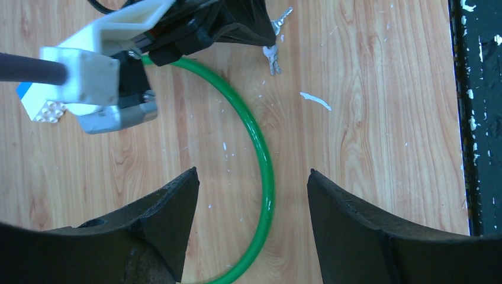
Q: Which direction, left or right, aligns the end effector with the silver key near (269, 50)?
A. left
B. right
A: B
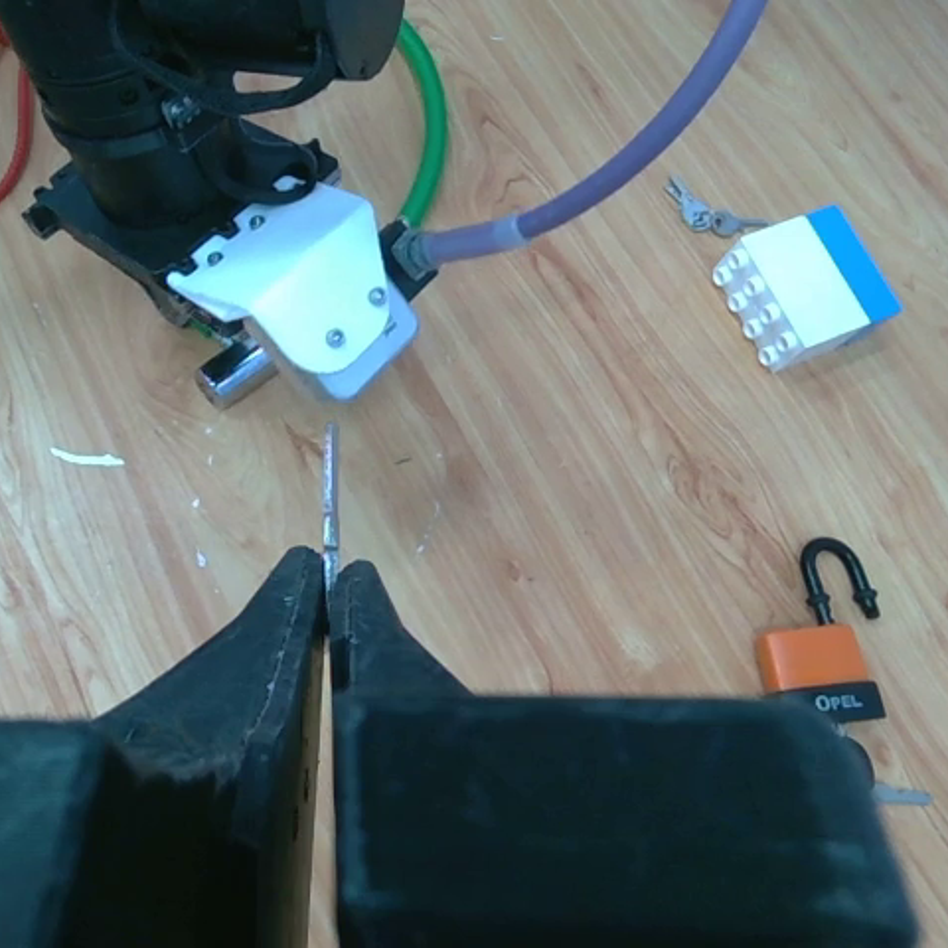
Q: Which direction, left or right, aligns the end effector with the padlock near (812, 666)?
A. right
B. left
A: A
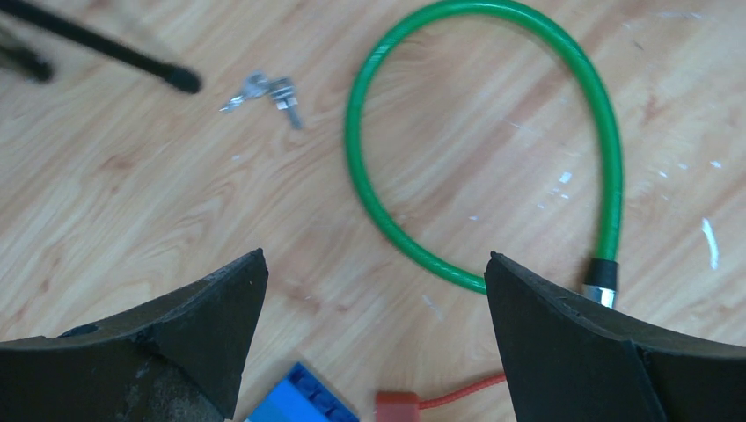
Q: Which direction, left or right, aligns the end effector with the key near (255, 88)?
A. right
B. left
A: B
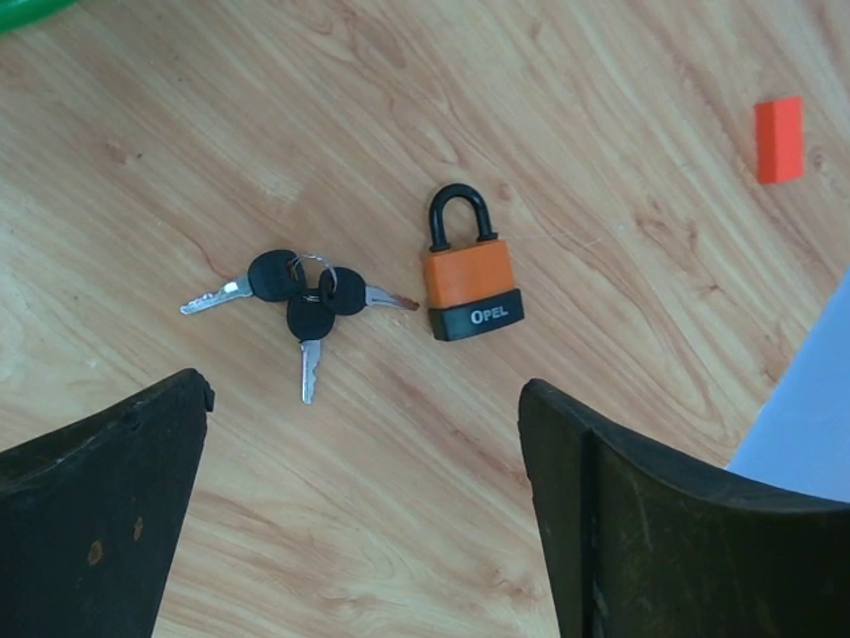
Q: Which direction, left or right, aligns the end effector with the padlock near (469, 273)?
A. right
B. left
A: A
